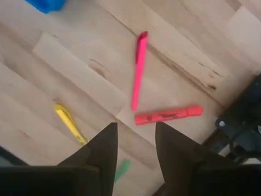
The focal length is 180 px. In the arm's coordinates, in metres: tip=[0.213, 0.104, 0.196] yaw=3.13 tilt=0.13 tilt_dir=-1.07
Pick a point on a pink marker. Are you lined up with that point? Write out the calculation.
Pink marker: pixel (138, 71)
Going straight down, the gripper lands at: (135, 80)
Error right in the image ≈ 0.006 m
Error up in the image ≈ 0.018 m
Image right, in the arm's axes = (cos(yaw), sin(yaw)) = (cos(3.13), sin(3.13)) = (-1.000, 0.012)
Image up, in the arm's axes = (-sin(yaw), cos(yaw)) = (-0.012, -1.000)
Move = error right × image right + error up × image up = 0.006 × (-1.000, 0.012) + 0.018 × (-0.012, -1.000) = (-0.006, -0.018) m
Goal = tip + move = (0.213, 0.104) + (-0.006, -0.018) = (0.207, 0.086) m
Distance to move = √((-0.006)² + (-0.018)²) = 0.019 m
Lined up (within 0.02 m)? 0.019 < 0.02, so yes
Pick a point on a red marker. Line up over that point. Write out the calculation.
Red marker: pixel (169, 115)
Going straight down, the gripper lands at: (135, 80)
Error right in the image ≈ 0.062 m
Error up in the image ≈ -0.057 m
Image right, in the arm's axes = (cos(yaw), sin(yaw)) = (cos(3.13), sin(3.13)) = (-1.000, 0.012)
Image up, in the arm's axes = (-sin(yaw), cos(yaw)) = (-0.012, -1.000)
Move = error right × image right + error up × image up = 0.062 × (-1.000, 0.012) + (-0.057) × (-0.012, -1.000) = (-0.061, 0.058) m
Goal = tip + move = (0.213, 0.104) + (-0.061, 0.058) = (0.152, 0.162) m
Distance to move = √((-0.061)² + 0.058²) = 0.084 m
Already lined up (within 0.02 m)? 0.084 ≥ 0.02, so no
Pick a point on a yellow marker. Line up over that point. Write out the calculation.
Yellow marker: pixel (69, 122)
Going straight down, the gripper lands at: (135, 80)
Error right in the image ≈ -0.121 m
Error up in the image ≈ -0.077 m
Image right, in the arm's axes = (cos(yaw), sin(yaw)) = (cos(3.13), sin(3.13)) = (-1.000, 0.012)
Image up, in the arm's axes = (-sin(yaw), cos(yaw)) = (-0.012, -1.000)
Move = error right × image right + error up × image up = -0.121 × (-1.000, 0.012) + (-0.077) × (-0.012, -1.000) = (0.122, 0.076) m
Goal = tip + move = (0.213, 0.104) + (0.122, 0.076) = (0.335, 0.180) m
Distance to move = √(0.122² + 0.076²) = 0.144 m
Already lined up (within 0.02 m)? 0.144 ≥ 0.02, so no
